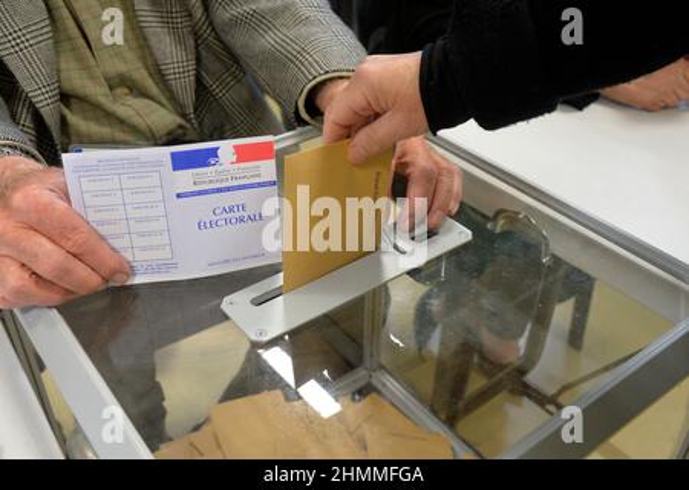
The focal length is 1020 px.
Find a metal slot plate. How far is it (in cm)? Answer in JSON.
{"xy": [329, 287], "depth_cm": 86.2}
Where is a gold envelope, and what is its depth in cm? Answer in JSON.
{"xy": [337, 187], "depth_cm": 81.0}
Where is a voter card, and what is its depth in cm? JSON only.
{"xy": [179, 205], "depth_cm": 82.3}
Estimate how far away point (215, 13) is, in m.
1.050
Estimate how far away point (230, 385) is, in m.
0.779
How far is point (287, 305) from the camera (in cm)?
84.5
